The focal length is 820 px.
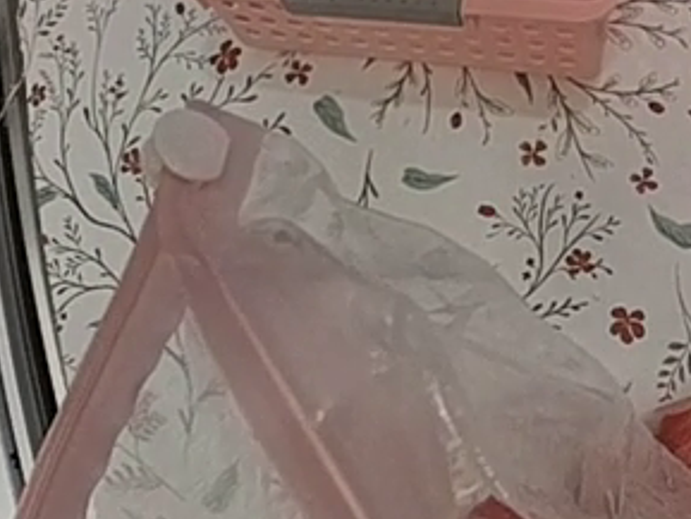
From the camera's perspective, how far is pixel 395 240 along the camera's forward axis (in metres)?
0.368

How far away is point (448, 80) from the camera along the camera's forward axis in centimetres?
39.9

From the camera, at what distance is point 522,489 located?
32.3 cm

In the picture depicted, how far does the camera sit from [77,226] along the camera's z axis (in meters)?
0.436

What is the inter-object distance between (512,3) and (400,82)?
10.5 cm

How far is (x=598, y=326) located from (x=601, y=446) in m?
0.055

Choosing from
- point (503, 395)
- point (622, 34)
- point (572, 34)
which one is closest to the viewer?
point (572, 34)

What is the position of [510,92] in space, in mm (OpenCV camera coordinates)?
(81, -82, 389)

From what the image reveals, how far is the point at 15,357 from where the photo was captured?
0.425m

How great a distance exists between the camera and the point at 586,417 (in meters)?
0.333

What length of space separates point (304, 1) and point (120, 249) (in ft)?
0.560

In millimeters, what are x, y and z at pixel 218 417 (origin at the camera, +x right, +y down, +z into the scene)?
(-60, 74, 378)

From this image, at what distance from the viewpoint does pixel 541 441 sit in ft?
1.094

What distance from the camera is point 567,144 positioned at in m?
0.374

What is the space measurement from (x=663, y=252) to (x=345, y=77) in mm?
183

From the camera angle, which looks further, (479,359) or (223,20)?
(223,20)

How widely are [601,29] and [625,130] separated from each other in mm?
67

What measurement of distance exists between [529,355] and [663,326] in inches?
2.42

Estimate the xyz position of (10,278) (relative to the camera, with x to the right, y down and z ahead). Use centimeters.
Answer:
(-19.1, 1.3, 44.0)

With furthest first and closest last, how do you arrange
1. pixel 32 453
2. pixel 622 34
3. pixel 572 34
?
1. pixel 32 453
2. pixel 622 34
3. pixel 572 34

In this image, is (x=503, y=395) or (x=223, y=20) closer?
(x=503, y=395)

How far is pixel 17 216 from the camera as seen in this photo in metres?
0.450

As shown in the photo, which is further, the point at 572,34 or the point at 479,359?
the point at 479,359
